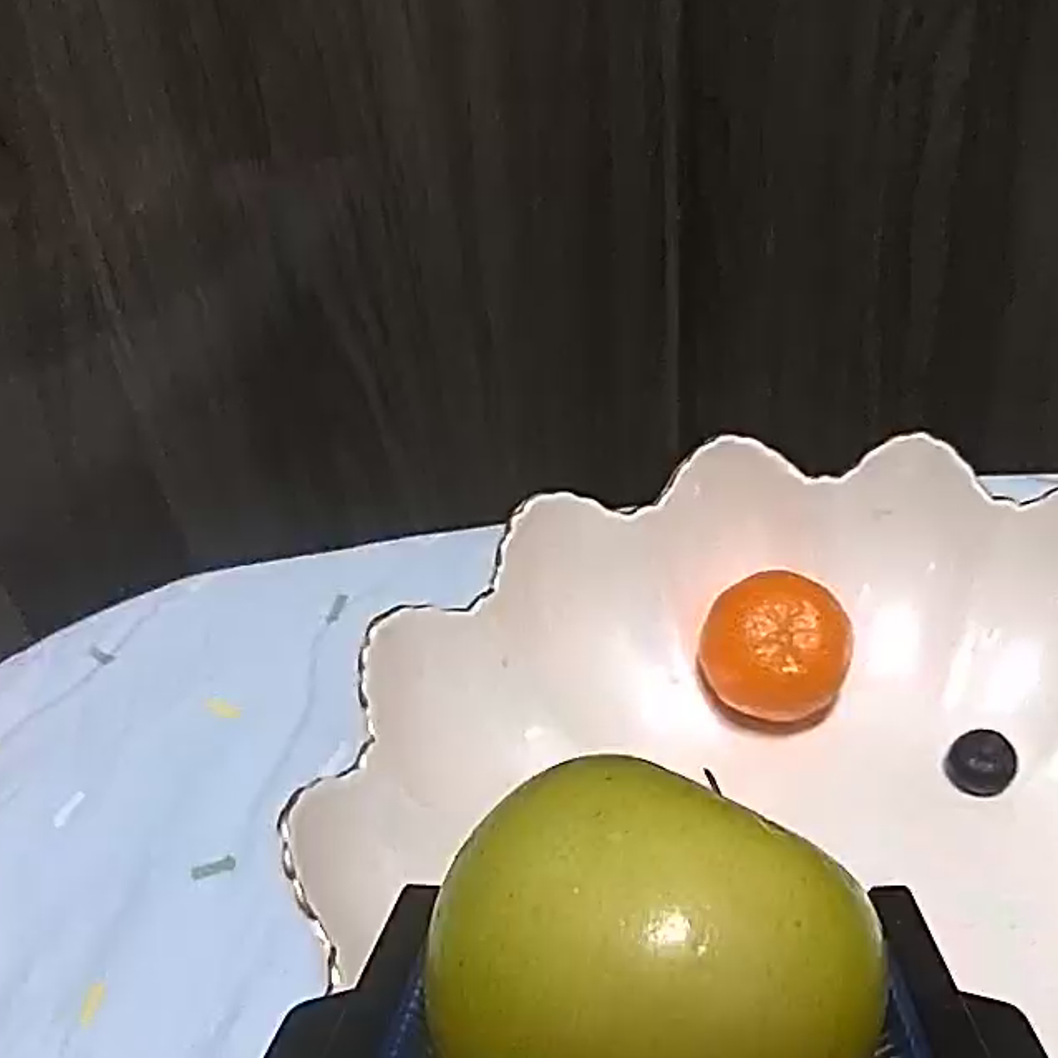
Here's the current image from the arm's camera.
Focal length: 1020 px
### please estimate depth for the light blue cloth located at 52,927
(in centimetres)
approx. 26.8 cm

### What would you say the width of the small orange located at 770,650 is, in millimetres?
approx. 45 mm

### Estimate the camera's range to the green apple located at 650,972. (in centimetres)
approx. 7.9 cm

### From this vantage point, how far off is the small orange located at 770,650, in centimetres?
approx. 29.5 cm

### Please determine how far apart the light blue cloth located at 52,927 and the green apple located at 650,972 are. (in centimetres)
approx. 27.1 cm

